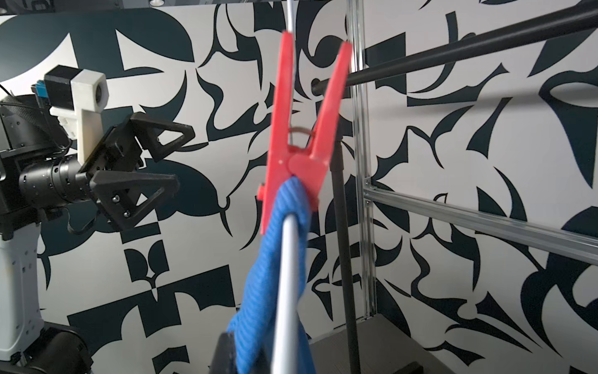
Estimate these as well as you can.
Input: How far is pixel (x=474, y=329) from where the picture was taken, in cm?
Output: 72.1 centimetres, roughly.
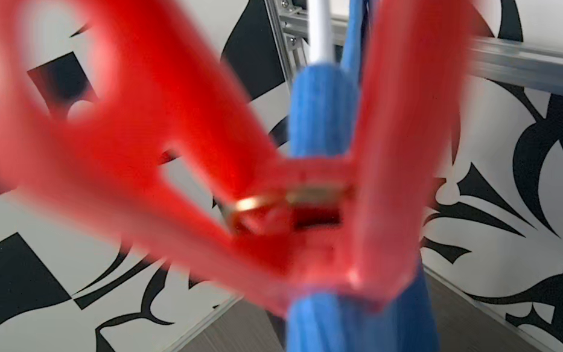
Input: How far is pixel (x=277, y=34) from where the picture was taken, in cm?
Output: 68.7 centimetres, roughly.
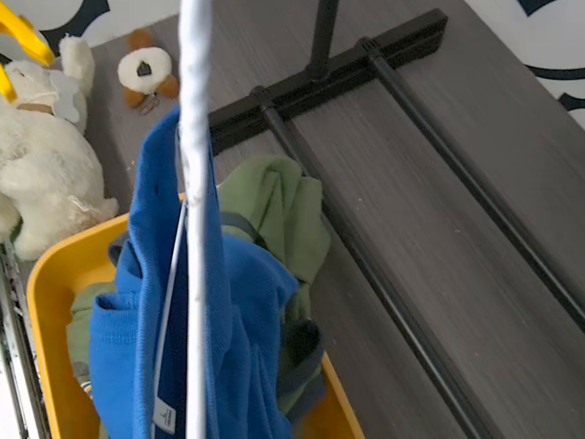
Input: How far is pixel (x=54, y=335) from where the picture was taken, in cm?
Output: 39.6 centimetres, roughly.
